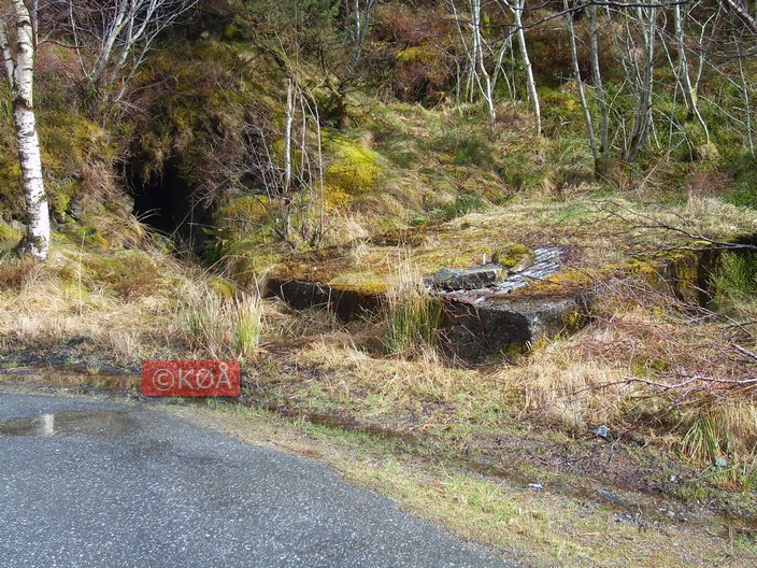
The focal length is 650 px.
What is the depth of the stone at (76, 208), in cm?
966.4
